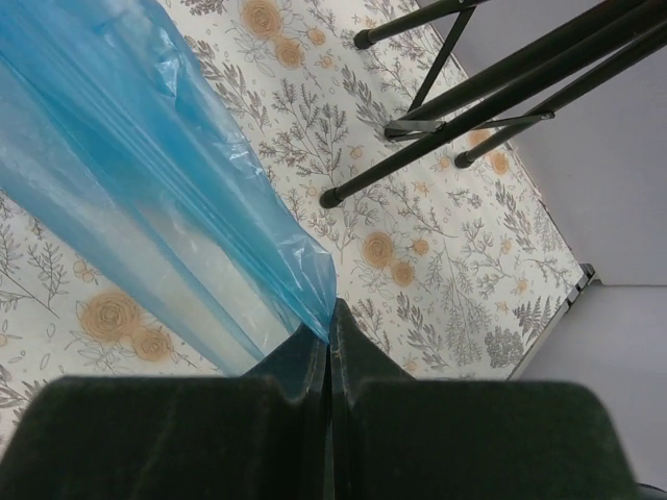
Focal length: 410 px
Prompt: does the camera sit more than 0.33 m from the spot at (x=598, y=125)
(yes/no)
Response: yes

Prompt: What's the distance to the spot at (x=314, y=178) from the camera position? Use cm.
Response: It's about 42.0 cm away.

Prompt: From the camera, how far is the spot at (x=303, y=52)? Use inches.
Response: Somewhere near 16.5 in.

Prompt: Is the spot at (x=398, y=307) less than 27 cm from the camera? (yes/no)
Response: no

